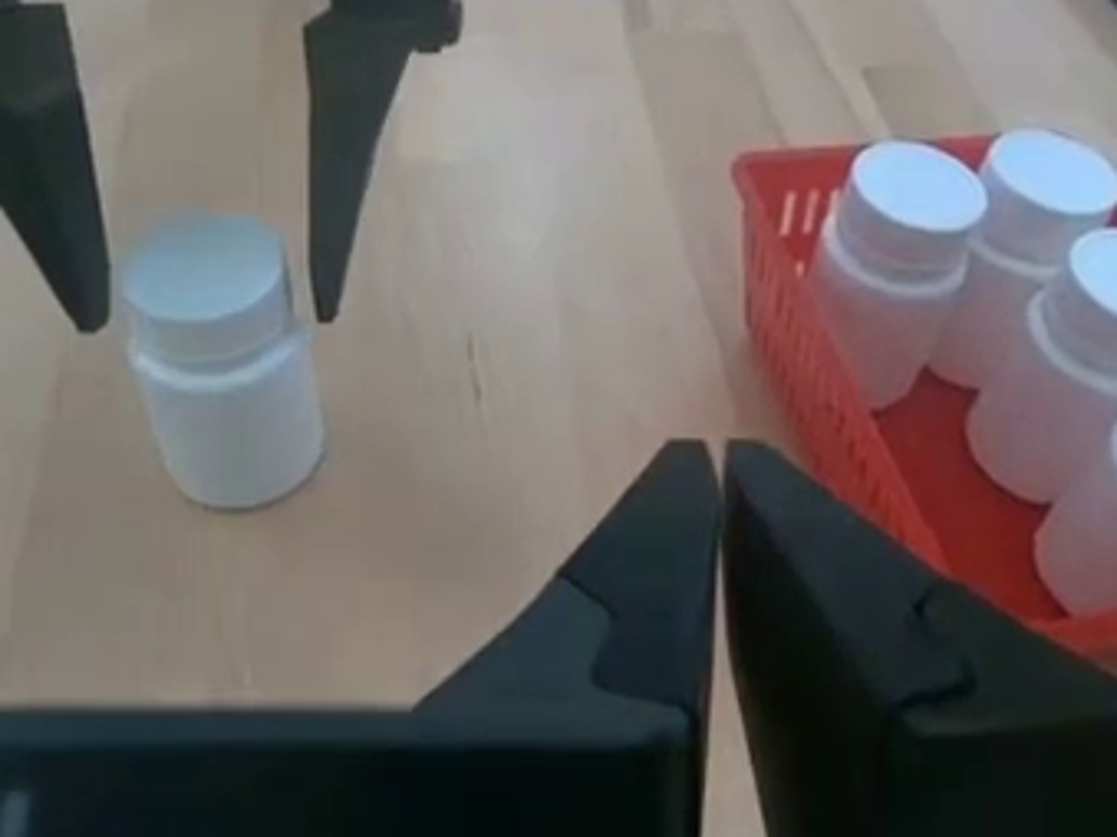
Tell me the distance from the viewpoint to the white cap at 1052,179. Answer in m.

0.284 m

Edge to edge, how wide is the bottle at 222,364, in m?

0.038 m

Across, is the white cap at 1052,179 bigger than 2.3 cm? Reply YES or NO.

YES

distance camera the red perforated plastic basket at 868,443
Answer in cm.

24.6 cm

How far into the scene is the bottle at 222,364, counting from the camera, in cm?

23.7 cm

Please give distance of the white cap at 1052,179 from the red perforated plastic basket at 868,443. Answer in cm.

9.6 cm

